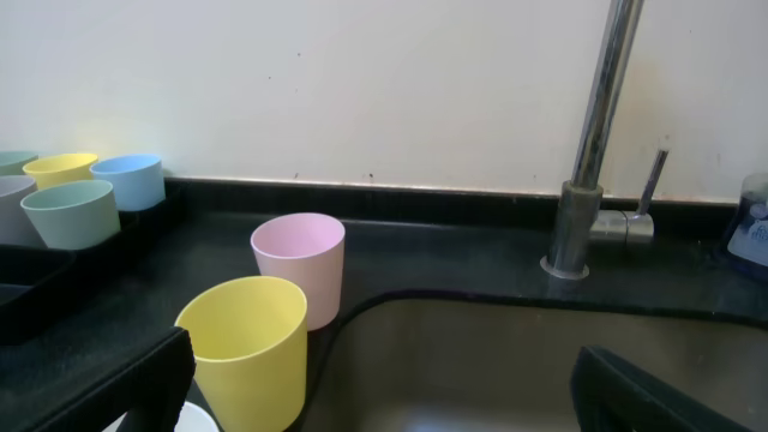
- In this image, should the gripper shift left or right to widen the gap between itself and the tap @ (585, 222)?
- left
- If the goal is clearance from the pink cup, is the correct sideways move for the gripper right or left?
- right
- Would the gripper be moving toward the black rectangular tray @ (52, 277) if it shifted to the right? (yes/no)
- no
